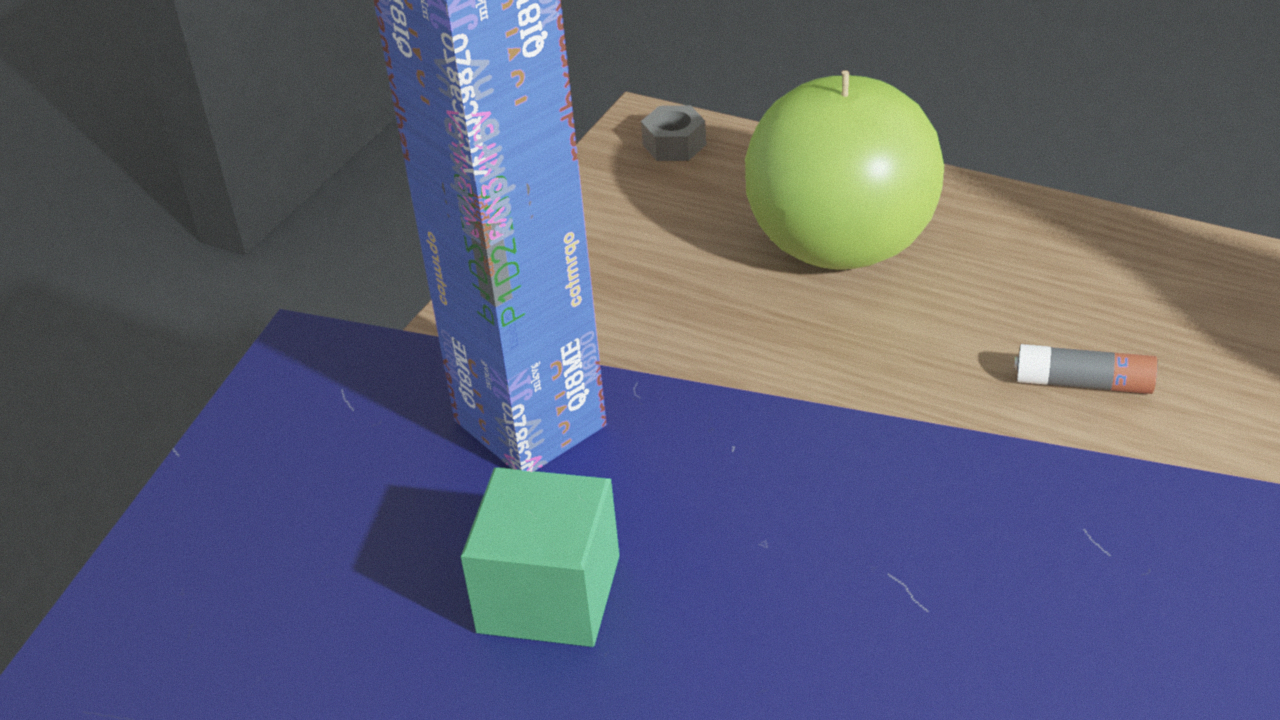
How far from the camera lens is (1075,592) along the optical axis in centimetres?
54.1

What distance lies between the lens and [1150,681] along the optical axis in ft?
1.682

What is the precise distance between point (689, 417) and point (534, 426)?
64 mm

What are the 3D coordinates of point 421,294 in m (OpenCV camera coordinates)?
(-0.243, -0.073, 1.813)

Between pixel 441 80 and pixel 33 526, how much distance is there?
1.232 metres

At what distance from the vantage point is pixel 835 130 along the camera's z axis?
2.075 feet

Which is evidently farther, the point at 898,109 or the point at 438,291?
the point at 898,109

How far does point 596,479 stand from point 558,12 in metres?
0.151

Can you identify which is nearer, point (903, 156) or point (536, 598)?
point (536, 598)

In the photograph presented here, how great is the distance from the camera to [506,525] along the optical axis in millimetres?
526

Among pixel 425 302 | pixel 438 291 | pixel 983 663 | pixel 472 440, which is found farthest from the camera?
pixel 425 302

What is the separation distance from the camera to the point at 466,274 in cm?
54.9

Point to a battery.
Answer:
(1086,369)

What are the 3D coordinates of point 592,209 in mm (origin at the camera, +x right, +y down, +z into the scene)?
(-21, -67, 724)

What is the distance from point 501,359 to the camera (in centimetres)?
56.1

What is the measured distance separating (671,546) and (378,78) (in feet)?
5.096

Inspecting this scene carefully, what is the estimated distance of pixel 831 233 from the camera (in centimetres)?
64.0

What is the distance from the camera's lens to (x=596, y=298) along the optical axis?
67.6cm
